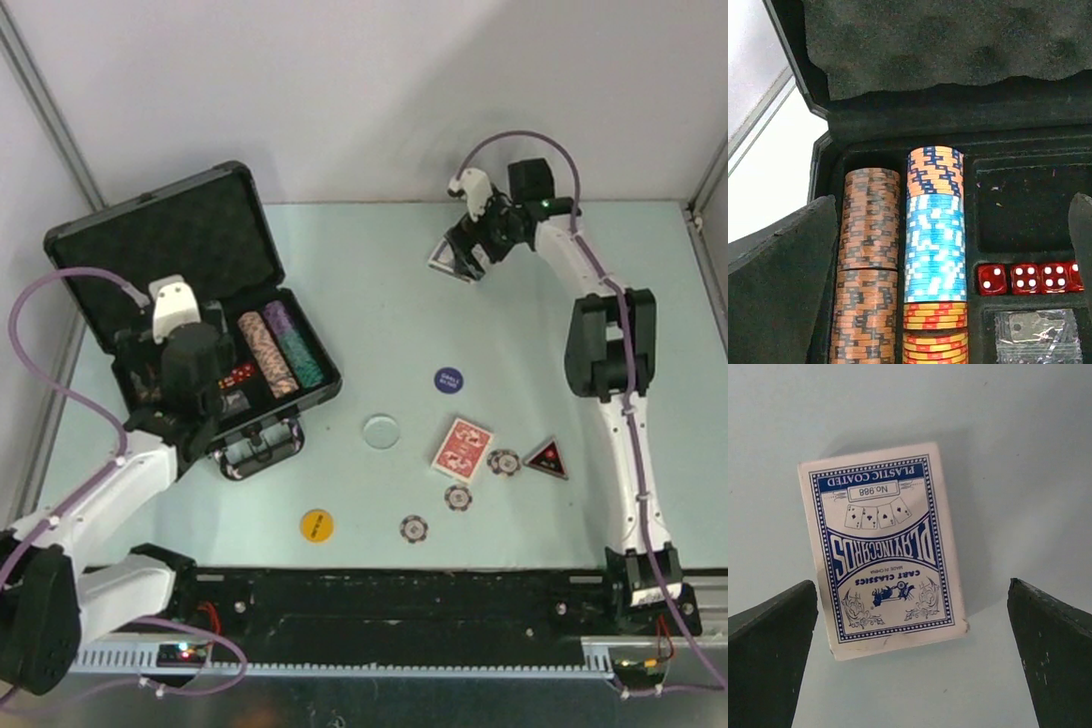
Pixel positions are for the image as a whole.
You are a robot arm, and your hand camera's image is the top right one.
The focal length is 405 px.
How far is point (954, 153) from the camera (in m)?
0.283
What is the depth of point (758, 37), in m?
0.397
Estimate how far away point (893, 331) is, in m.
0.249
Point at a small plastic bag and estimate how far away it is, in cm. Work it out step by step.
Position in the image: (1038, 343)
Edges: (996, 346), (1080, 342)
Size in the image = √((1080 − 996)² + (346 − 342)²) = 84 px
Physical size ≈ 5.4 cm
Depth = focal length × physical size ÷ size in the image = 405 × 5.4 ÷ 84 = 26.0 cm
